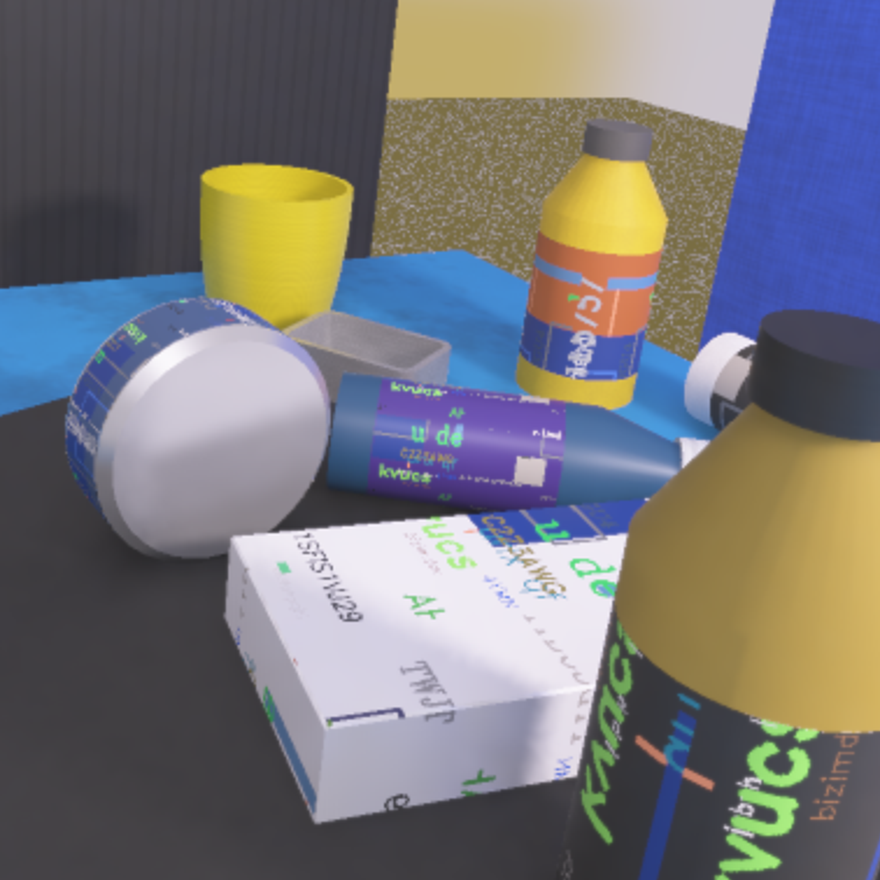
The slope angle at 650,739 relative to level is 90 degrees.
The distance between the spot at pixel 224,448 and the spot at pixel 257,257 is 20.4 centimeters.
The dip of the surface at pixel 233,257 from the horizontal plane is 85 degrees.
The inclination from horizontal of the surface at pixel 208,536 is 90 degrees.
